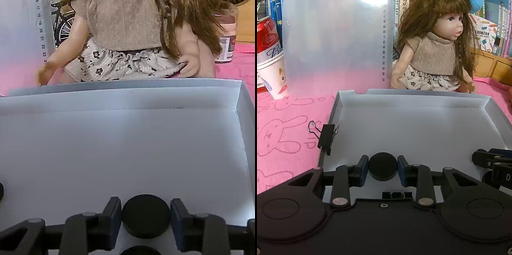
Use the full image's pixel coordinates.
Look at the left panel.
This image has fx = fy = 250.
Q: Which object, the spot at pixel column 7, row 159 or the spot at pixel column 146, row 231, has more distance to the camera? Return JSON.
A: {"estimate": "spot at pixel column 7, row 159"}
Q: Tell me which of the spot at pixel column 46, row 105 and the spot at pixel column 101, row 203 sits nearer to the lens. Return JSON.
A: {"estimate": "spot at pixel column 101, row 203"}
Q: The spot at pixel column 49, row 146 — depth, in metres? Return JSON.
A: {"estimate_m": 0.233}
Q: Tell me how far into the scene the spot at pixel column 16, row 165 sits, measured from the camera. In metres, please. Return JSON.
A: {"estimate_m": 0.223}
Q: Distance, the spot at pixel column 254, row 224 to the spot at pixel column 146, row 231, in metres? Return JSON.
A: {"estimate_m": 0.094}
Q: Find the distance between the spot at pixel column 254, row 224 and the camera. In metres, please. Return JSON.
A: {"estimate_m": 0.078}
